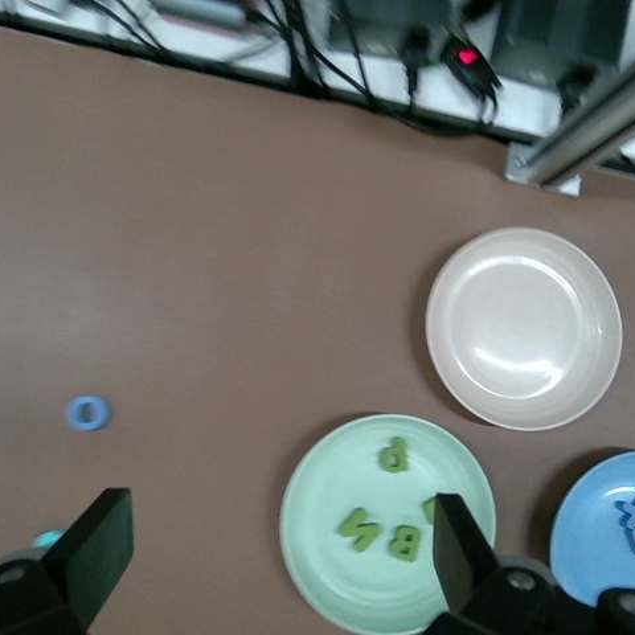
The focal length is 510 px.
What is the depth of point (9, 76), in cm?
49.0
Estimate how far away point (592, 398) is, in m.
0.493
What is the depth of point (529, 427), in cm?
47.9
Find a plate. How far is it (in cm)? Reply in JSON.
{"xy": [372, 472], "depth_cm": 47.5}
